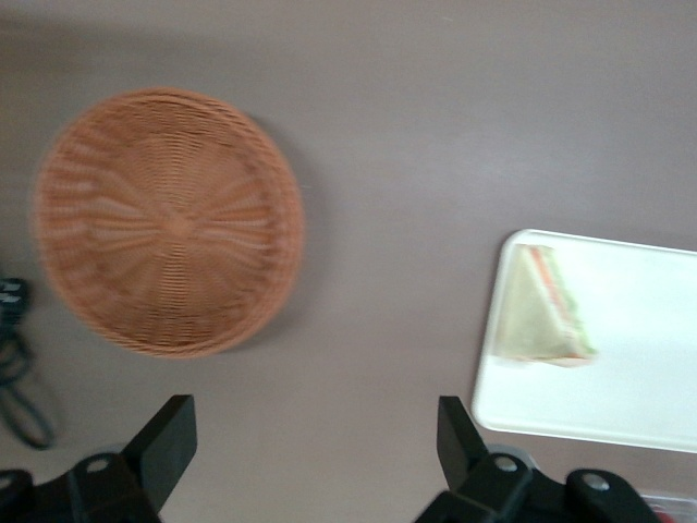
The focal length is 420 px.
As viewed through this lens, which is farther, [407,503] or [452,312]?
[407,503]

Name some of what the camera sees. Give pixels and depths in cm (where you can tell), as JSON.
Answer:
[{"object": "reddish-brown wicker basket", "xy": [168, 223], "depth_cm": 50.1}, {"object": "cream tray", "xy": [643, 381], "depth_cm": 55.6}, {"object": "sandwich", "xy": [549, 308], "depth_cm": 46.7}, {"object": "cable", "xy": [16, 369]}]

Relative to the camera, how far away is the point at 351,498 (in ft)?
1.888

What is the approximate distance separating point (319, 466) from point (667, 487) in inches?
18.86

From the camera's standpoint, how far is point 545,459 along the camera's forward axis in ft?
1.874

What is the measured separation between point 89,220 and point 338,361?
34.4 centimetres

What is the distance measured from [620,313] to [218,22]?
23.87 inches

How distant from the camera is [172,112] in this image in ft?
1.485

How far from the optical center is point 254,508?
57.5cm

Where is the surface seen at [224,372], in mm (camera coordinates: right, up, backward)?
(-163, -135, -544)

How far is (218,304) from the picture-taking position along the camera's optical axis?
1.687 feet

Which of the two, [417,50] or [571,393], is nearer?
[417,50]

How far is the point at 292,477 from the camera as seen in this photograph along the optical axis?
56.9 cm

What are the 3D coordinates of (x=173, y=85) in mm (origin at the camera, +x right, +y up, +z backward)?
(-207, 211, -488)

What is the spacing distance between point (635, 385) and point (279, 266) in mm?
491

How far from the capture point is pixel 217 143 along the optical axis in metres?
0.484

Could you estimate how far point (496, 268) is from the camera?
1.741 feet

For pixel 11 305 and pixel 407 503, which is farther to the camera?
pixel 407 503
